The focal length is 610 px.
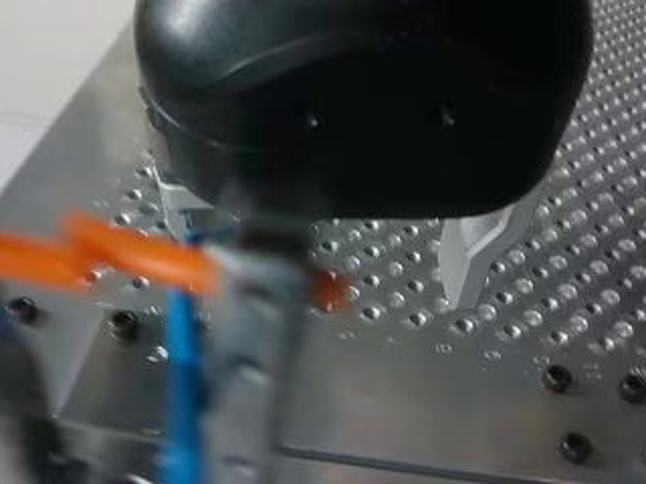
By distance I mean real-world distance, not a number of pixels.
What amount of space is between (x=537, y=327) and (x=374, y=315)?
71 mm

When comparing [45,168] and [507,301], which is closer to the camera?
[507,301]

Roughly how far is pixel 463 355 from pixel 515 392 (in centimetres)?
2.4

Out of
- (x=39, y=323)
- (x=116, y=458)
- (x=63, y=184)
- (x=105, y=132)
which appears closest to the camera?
(x=116, y=458)

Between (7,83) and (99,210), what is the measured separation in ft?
4.616

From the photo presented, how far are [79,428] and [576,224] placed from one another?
26.0 cm

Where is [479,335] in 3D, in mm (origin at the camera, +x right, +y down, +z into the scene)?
(66, 40, 262)

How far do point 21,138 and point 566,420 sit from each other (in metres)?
1.552

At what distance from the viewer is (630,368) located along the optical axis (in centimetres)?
26.0

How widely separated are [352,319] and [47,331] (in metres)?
0.123

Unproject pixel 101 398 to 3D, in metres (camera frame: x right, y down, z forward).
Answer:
(-0.078, 0.055, 0.212)

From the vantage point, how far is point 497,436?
226 mm

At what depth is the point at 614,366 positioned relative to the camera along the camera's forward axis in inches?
10.21

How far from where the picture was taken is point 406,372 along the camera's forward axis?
0.243 m

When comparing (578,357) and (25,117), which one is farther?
(25,117)

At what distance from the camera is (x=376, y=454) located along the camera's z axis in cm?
21.4

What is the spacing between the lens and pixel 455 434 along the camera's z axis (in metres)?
0.224

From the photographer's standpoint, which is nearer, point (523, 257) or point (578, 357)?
point (578, 357)

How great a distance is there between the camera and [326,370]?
0.784 feet

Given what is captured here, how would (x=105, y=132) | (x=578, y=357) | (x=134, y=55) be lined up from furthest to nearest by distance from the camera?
(x=134, y=55) > (x=105, y=132) > (x=578, y=357)

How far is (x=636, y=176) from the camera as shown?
0.375 meters

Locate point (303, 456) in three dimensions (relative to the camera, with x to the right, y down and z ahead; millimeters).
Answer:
(-7, 74, 210)

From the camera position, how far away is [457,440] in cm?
22.2
